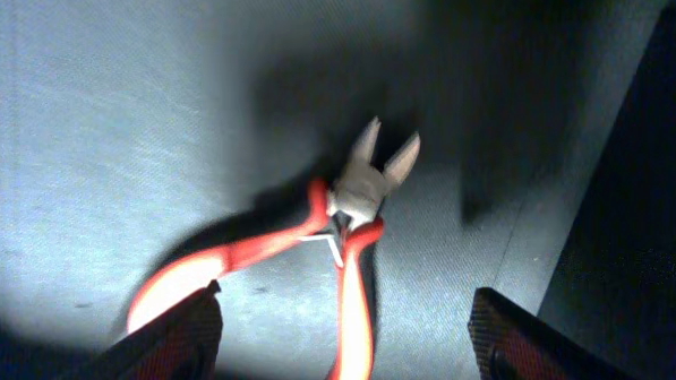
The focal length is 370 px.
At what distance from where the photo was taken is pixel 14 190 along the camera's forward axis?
0.381ft

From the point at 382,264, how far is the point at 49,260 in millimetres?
111

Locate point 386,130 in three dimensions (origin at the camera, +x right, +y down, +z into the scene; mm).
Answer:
(15, -18, 111)

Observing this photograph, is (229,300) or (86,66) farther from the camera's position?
(229,300)

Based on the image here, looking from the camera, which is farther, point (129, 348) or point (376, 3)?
point (376, 3)

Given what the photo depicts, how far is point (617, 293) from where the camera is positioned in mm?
96

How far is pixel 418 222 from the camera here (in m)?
0.120

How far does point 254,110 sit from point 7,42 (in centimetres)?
7.1

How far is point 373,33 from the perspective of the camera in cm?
10.4

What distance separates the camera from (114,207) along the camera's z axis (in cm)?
11.8

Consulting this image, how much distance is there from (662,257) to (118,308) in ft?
0.532

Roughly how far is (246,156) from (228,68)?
26mm

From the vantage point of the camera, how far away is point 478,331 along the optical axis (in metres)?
0.091

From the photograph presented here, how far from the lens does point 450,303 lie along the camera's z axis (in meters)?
0.129

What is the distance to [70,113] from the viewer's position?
0.110 meters

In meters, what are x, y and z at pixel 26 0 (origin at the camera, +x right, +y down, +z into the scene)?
(-0.086, -0.052, 0.101)

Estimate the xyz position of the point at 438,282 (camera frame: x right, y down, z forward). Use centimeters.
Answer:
(3.5, 3.2, 12.6)

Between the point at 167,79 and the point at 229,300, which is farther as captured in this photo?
the point at 229,300

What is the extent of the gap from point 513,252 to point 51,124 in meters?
0.152

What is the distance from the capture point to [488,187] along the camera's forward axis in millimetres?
117

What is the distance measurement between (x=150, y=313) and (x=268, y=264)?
42 mm
